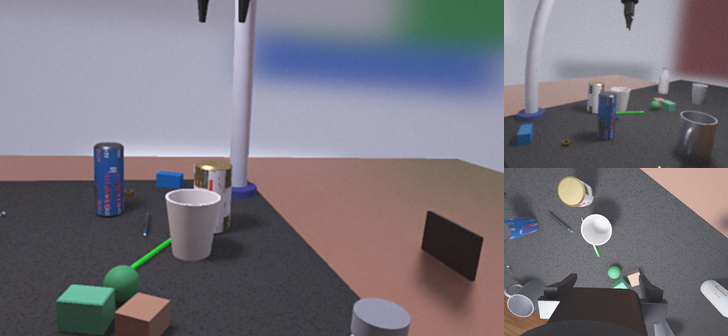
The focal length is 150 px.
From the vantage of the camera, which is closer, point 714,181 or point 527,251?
point 527,251

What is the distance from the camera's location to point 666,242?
19.47 inches

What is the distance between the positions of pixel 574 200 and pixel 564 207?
0.462 ft

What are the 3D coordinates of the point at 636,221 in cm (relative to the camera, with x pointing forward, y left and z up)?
(47.8, -6.7, 9.9)

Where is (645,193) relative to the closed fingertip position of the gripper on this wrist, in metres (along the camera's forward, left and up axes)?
(0.292, -0.099, 0.203)

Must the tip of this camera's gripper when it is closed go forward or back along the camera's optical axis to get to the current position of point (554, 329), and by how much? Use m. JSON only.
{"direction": "back", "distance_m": 0.117}

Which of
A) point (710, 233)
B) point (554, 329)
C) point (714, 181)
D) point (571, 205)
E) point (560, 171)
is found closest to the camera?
point (554, 329)

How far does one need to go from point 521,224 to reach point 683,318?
64.3 cm

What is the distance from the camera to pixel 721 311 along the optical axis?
1.410 ft

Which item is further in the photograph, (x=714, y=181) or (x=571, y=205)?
(x=714, y=181)

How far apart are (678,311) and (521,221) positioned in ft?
2.012

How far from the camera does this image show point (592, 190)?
44.2 cm

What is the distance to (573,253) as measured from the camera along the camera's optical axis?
1.697 feet

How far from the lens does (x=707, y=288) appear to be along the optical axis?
1.656 feet

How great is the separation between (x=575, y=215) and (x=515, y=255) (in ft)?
0.860

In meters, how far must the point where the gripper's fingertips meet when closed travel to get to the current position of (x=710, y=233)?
0.456

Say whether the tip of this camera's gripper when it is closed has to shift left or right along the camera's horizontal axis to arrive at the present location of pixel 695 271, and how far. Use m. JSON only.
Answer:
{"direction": "right", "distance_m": 0.287}

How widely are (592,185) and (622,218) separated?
13.1cm

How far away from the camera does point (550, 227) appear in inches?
19.44

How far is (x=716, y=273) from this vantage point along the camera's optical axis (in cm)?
52.1

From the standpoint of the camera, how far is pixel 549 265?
21.05 inches

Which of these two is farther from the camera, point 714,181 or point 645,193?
point 714,181

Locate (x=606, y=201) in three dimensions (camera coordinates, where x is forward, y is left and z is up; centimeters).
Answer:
(46.4, 3.0, 15.6)

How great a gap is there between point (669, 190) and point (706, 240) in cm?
85.9

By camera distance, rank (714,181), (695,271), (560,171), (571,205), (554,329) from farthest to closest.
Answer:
1. (714,181)
2. (695,271)
3. (560,171)
4. (571,205)
5. (554,329)

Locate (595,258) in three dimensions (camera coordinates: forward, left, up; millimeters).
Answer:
(520, 70, -23)

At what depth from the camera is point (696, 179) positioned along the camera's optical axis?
1174 mm
